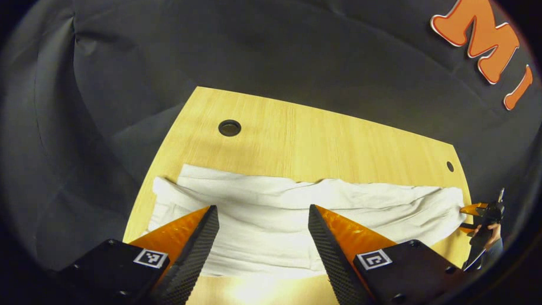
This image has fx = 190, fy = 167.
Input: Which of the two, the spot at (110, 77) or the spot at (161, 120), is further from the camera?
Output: the spot at (161, 120)
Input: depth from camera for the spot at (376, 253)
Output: 2.8 inches
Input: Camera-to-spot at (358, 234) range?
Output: 3.9 inches
